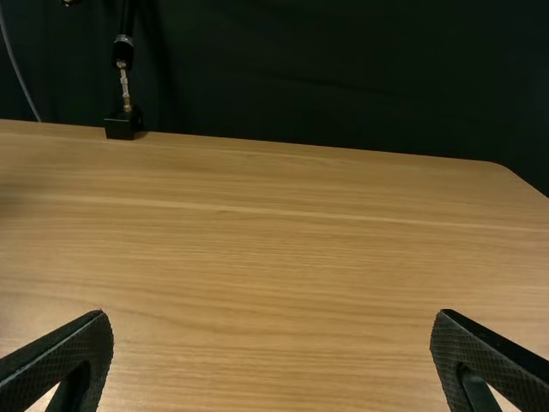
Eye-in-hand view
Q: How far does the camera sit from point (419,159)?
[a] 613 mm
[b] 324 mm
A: a
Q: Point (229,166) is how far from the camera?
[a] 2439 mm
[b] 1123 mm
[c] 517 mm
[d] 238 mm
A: c
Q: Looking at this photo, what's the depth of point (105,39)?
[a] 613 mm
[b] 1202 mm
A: a
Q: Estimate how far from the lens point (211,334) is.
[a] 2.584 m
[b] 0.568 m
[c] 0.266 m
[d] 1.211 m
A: c
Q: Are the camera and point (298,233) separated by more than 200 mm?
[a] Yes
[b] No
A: a
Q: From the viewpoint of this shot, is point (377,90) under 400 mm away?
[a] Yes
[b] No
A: b
